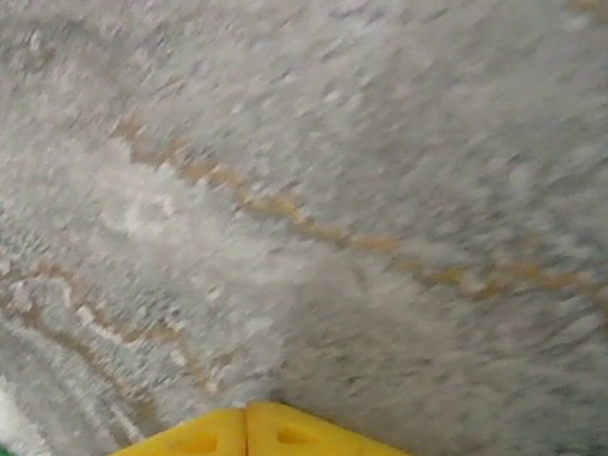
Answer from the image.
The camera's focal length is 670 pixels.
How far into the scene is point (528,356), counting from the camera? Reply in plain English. Point (528,356) appears at a camera distance of 3.0 inches.
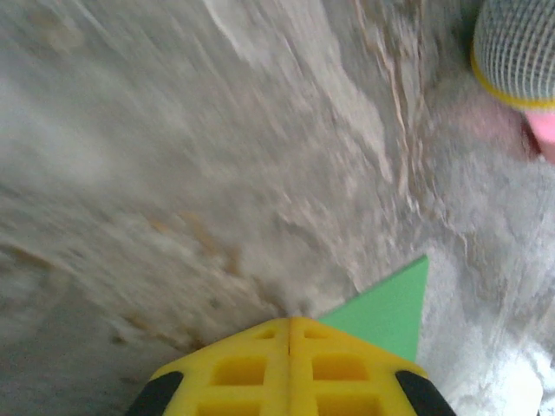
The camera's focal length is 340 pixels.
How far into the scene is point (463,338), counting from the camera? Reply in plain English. Point (463,338) appears at a camera distance of 8.1 inches.
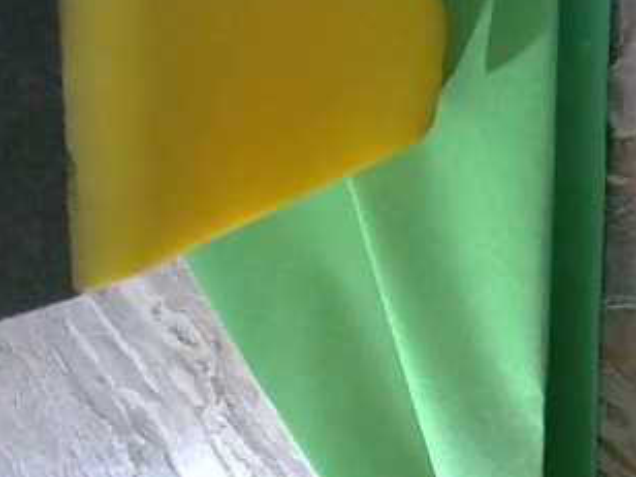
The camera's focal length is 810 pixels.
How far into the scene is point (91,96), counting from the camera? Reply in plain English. Point (91,96) appears at a camera distance of 2.3 inches.
